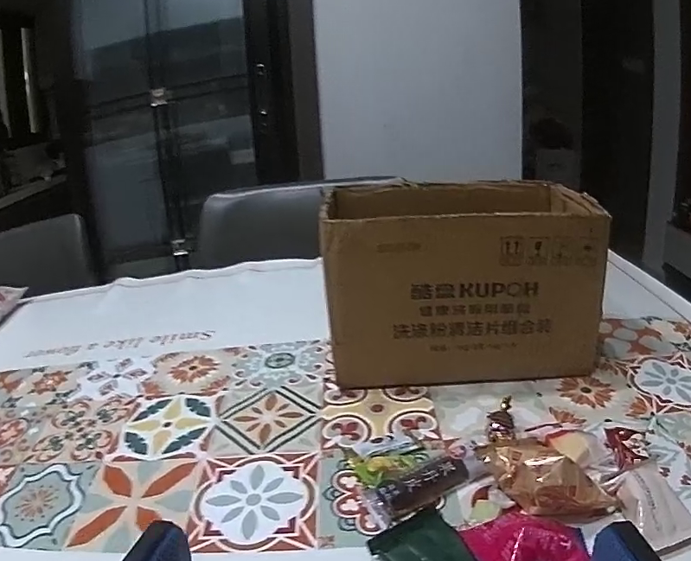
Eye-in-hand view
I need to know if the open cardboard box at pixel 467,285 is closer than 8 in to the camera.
No
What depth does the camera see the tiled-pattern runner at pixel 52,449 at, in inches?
Approx. 16.0 in
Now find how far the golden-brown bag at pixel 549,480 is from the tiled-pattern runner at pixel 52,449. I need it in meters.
Approx. 0.405 m
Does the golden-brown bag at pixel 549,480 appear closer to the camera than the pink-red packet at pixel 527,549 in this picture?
No
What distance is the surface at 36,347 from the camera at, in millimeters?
Approx. 634 mm
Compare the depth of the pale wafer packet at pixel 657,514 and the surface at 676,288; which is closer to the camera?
The pale wafer packet at pixel 657,514
